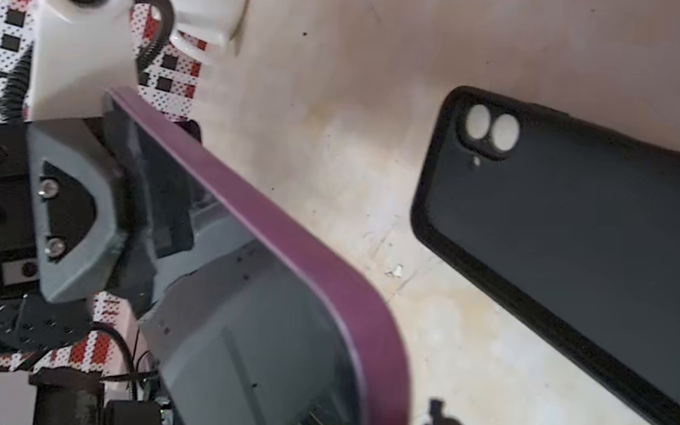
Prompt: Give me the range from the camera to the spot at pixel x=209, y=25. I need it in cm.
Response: About 56.9 centimetres.

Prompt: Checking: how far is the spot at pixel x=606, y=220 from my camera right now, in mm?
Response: About 208 millimetres.

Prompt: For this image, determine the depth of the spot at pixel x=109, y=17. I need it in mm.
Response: About 214 millimetres.

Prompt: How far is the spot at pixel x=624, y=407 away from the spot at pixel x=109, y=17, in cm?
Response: About 23.1 centimetres.

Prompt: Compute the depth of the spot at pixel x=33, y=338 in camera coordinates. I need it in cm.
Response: About 32.1 centimetres.

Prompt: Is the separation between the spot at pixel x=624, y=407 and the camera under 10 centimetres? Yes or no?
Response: No.

